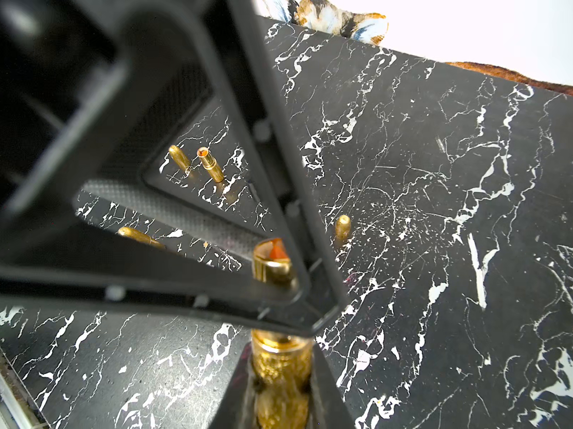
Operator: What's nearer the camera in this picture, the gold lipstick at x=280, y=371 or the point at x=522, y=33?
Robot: gold lipstick at x=280, y=371
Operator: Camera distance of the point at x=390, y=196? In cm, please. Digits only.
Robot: 32.7
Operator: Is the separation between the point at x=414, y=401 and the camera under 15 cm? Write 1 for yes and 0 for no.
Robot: 0
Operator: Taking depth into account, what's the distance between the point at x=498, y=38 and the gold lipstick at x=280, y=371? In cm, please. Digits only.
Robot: 53.0
